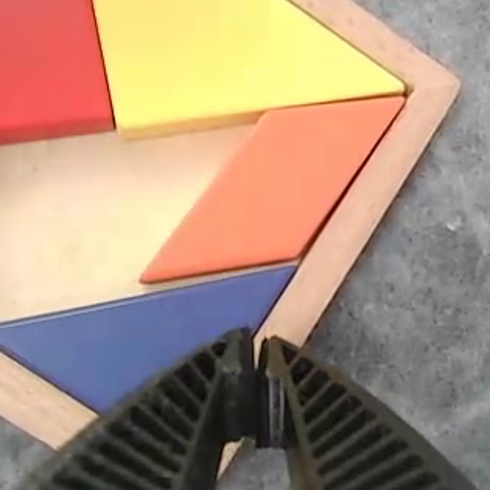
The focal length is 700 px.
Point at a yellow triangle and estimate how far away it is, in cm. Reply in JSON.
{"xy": [204, 24], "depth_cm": 16.2}
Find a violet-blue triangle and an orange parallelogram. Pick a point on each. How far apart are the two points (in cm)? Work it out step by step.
Violet-blue triangle: at (133, 336), depth ≈ 14.9 cm
Orange parallelogram: at (273, 187), depth ≈ 16.0 cm
Difference in the image plane ≈ 4.4 cm
Depth difference = 16.0 − 14.9 = 1.1 cm
Total distance = √(difference in the image plane² + depth difference²) = √(4.4² + 1.1²) = 4.5 cm
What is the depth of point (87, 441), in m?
0.096
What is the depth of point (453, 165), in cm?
18.1
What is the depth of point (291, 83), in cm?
16.5
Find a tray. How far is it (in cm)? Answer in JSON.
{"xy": [434, 97], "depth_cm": 17.3}
